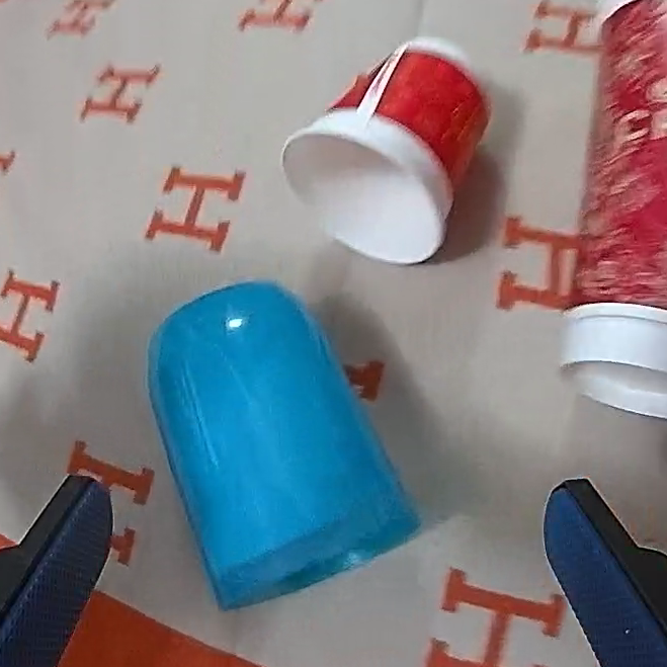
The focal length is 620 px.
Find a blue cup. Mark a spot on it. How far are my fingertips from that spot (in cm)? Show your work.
Where the fingertips would meet: pixel (333, 497), depth: about 12.9 cm
Blue cup: pixel (276, 442), depth: about 17.8 cm
Forward = object depth - fingertip depth = 17.8 - 12.9 = 4.9 cm
Right of the fingertips: about -1.6 cm
Down from the fingertips: about -0.3 cm
Total distance = sqrt(forward^2 + right^2 + down^2) = sqrt(4.9^2 + (-1.6)^2 + (-0.3)^2) = 5.2 cm
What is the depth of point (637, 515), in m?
0.189
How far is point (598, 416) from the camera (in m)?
0.205
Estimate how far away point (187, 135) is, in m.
0.301
